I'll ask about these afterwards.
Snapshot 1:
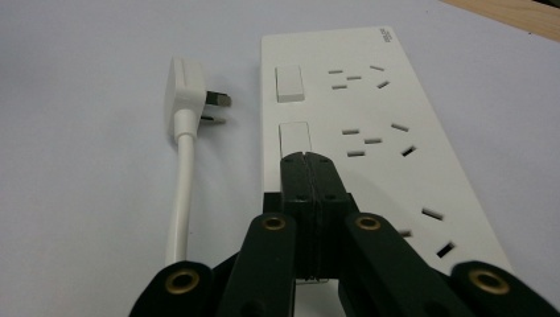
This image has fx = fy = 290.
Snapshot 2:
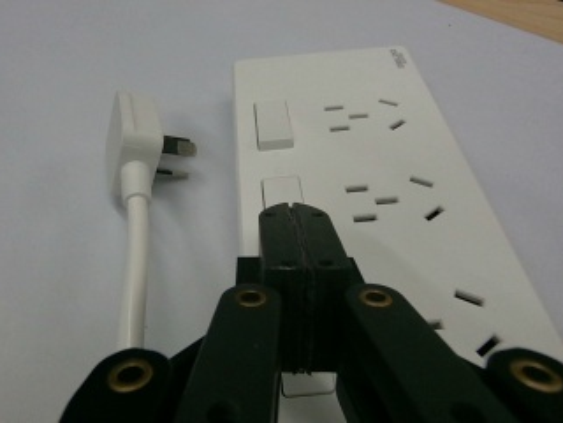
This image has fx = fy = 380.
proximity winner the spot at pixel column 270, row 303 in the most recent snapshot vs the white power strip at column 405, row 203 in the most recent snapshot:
spot at pixel column 270, row 303 in the most recent snapshot
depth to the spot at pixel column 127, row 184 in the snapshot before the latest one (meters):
0.155
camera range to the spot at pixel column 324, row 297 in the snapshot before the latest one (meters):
0.089
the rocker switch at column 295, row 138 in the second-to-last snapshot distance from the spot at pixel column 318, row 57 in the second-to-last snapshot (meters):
0.062
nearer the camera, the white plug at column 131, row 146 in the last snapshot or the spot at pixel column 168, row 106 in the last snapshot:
white plug at column 131, row 146 in the last snapshot
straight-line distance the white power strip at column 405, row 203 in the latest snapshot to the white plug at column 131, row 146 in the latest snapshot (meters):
0.102
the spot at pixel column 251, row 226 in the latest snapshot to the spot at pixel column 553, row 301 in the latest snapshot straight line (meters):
0.110
